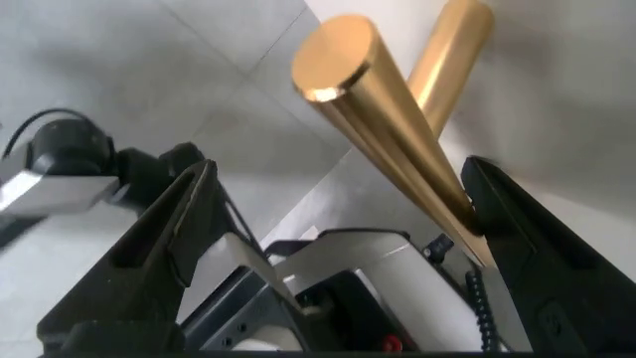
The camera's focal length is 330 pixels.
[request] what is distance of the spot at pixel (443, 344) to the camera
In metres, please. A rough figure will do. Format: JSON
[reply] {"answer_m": 0.51}
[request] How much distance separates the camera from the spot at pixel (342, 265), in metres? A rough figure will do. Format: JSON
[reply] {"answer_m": 0.63}
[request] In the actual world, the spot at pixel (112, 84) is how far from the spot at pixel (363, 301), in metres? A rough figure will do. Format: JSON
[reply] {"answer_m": 0.60}
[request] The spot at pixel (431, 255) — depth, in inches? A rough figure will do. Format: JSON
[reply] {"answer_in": 23}
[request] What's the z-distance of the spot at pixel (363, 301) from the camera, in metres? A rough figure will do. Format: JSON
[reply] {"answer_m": 0.59}
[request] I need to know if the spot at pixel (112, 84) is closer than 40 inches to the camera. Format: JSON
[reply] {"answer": true}
